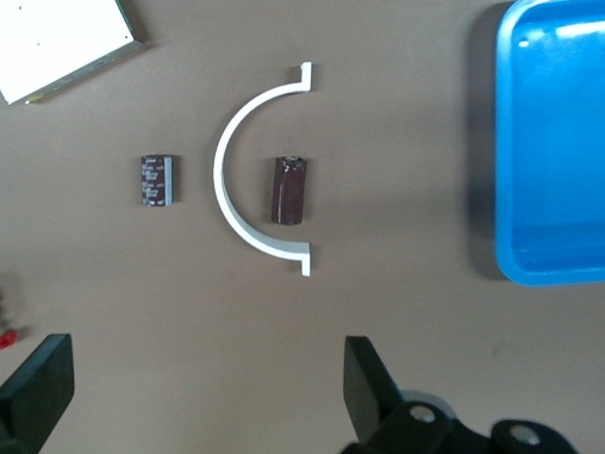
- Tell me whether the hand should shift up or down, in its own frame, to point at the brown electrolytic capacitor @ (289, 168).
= up
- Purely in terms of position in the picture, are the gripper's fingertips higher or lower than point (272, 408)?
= higher
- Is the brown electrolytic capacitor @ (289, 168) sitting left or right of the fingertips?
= right
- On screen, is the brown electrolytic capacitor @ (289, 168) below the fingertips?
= no
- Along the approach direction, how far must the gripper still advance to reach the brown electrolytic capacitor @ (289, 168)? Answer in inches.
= 10.3
